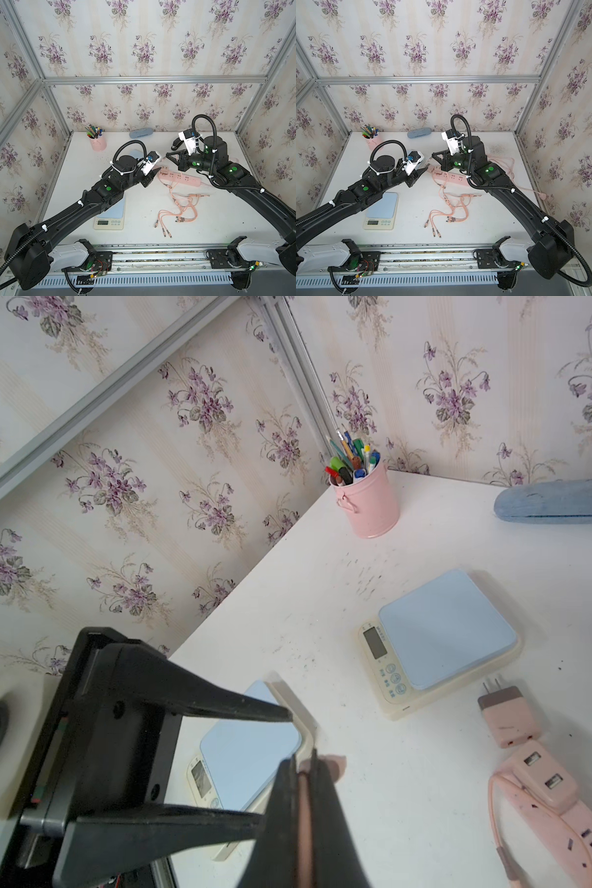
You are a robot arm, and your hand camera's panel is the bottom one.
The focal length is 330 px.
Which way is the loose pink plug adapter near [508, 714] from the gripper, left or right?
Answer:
right
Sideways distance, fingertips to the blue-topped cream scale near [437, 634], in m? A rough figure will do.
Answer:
right 0.16 m
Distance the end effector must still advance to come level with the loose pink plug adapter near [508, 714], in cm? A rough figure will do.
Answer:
18 cm
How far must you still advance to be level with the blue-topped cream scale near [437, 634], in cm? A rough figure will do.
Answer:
28 cm
